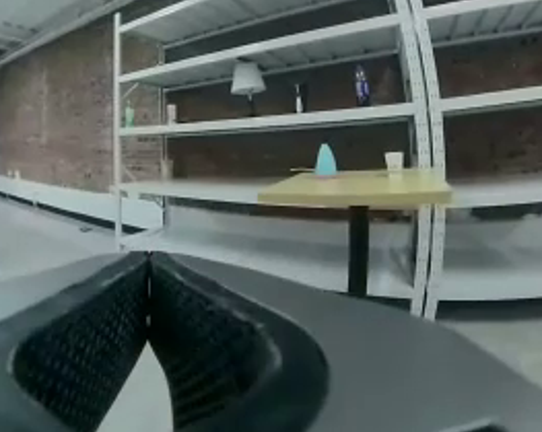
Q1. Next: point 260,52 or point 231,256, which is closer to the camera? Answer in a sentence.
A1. In the comparison between point 260,52 and point 231,256, the closer to the camera is point 260,52.

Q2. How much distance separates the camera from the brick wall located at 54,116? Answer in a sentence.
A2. The brick wall located at 54,116 has a depth from the camera of 3.21 meters.

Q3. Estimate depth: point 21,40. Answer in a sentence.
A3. In camera coordinates, point 21,40 has a depth of 3.11 meters.

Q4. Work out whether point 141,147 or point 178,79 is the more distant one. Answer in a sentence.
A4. When point 141,147 and point 178,79 are compared by camera distance, the farther is point 141,147.

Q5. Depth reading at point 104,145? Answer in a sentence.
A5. From where the picture was taken, point 104,145 is about 2.95 meters away.

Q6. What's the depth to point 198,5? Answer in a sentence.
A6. Point 198,5 appears at a camera distance of 1.67 meters.

